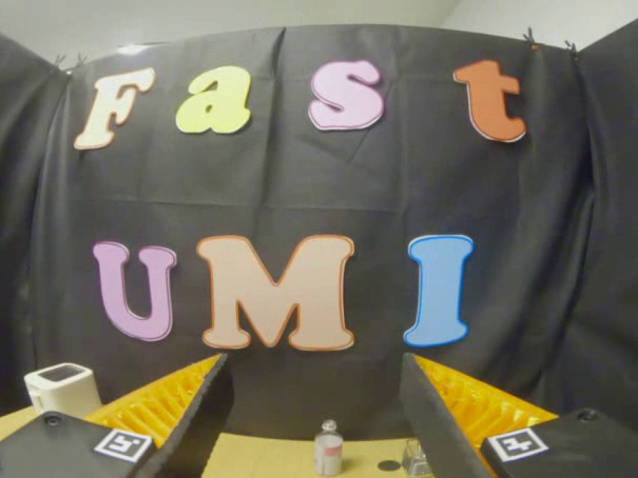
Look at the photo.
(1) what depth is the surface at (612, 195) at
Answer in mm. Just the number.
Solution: 617
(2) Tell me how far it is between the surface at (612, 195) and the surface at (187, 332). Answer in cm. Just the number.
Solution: 116.0
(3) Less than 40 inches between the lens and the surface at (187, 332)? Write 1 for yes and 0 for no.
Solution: 1
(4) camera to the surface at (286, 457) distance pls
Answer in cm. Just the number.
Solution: 69.9
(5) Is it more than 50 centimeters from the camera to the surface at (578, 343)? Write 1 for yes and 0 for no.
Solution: 1
